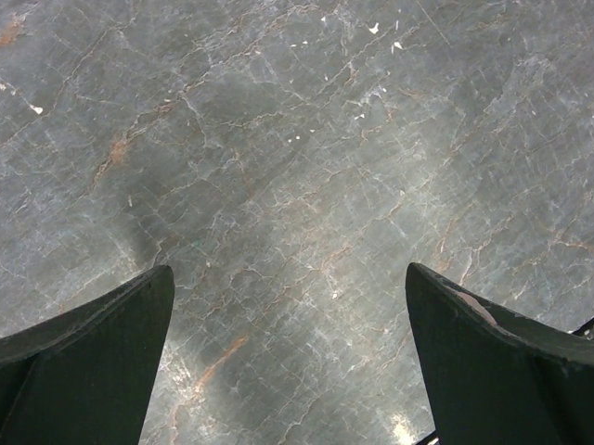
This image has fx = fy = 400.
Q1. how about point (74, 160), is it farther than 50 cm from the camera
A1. no

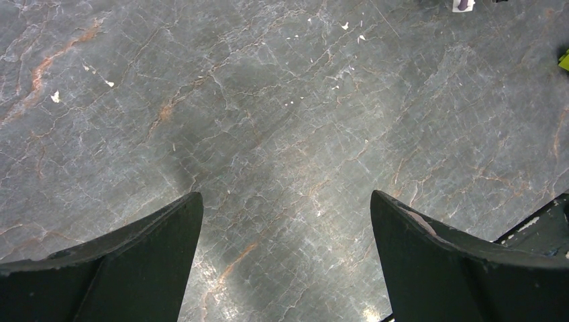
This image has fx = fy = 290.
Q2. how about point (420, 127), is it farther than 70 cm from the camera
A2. no

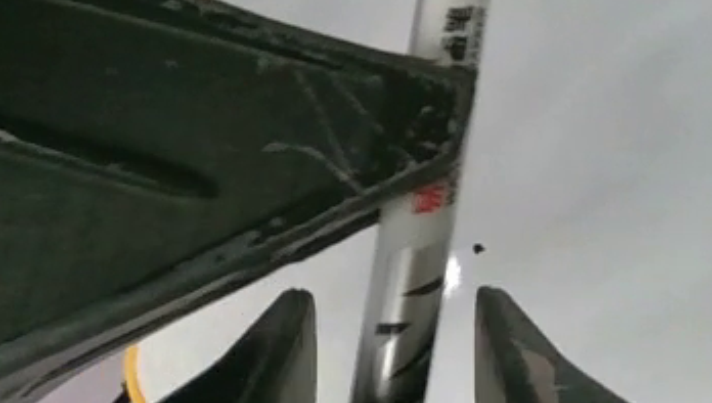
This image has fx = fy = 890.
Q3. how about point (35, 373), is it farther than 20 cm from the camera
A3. no

